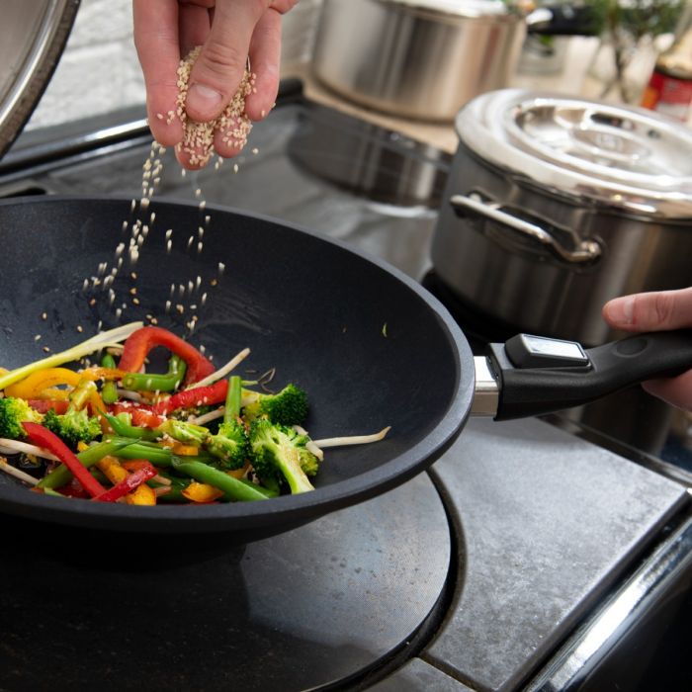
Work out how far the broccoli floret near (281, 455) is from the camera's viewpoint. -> 30.3 in.
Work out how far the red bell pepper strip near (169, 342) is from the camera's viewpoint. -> 34.8 in.
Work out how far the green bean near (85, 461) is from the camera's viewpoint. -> 30.0 in.
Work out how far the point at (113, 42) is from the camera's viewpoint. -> 51.1 in.
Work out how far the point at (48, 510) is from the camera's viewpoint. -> 25.1 in.
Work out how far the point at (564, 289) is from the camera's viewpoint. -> 39.7 in.
